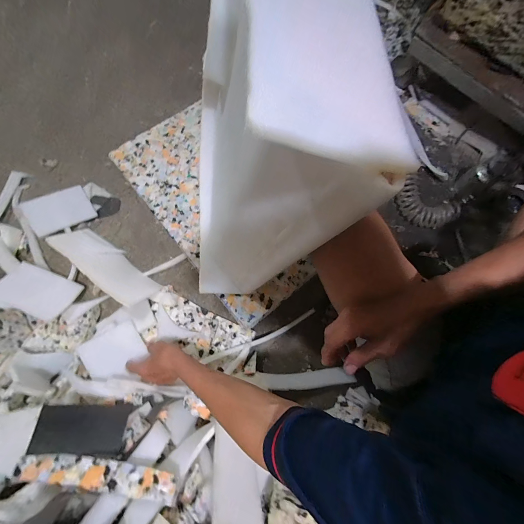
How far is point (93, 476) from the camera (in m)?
0.376
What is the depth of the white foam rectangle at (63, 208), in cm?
68.7
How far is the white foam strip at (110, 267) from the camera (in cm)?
64.6
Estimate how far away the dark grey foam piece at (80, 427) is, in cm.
43.7
